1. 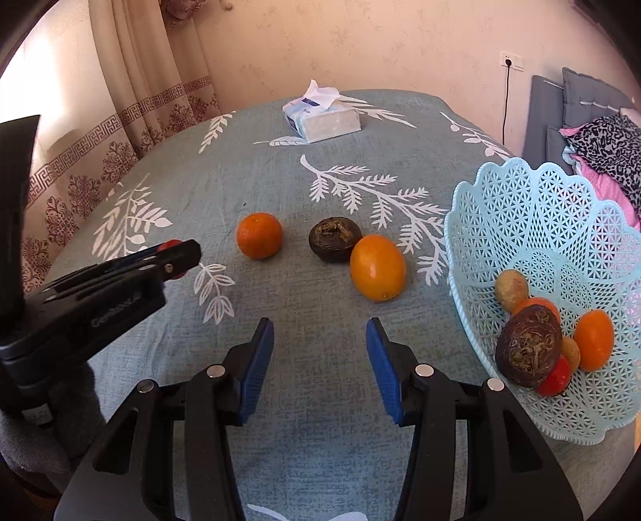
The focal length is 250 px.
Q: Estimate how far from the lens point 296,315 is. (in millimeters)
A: 165 mm.
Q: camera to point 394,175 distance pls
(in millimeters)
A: 255 mm.
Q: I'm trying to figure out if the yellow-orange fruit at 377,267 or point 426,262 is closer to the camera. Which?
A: The yellow-orange fruit at 377,267.
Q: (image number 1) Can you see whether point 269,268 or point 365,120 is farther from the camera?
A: Point 365,120.
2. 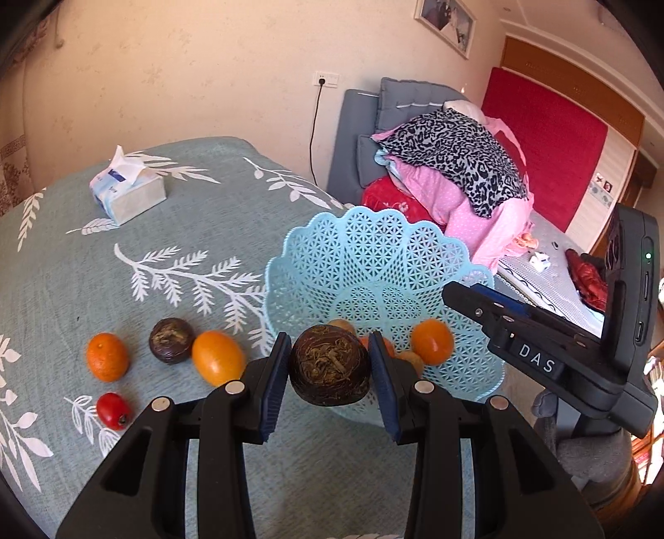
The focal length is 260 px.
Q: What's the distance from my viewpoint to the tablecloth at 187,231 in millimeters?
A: 279 mm.
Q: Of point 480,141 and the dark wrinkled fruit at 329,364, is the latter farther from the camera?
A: Nope.
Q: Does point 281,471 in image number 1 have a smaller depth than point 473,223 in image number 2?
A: Yep.
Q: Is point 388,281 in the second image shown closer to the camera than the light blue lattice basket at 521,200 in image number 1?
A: Nope.
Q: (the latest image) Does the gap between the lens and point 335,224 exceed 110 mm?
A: Yep.
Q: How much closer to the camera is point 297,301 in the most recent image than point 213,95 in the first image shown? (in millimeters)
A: 661 mm.
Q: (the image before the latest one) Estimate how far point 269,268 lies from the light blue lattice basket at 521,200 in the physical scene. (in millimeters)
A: 228 mm.
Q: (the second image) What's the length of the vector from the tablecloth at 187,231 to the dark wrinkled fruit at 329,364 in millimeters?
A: 265 mm.
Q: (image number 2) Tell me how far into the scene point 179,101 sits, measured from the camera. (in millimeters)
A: 760 mm.
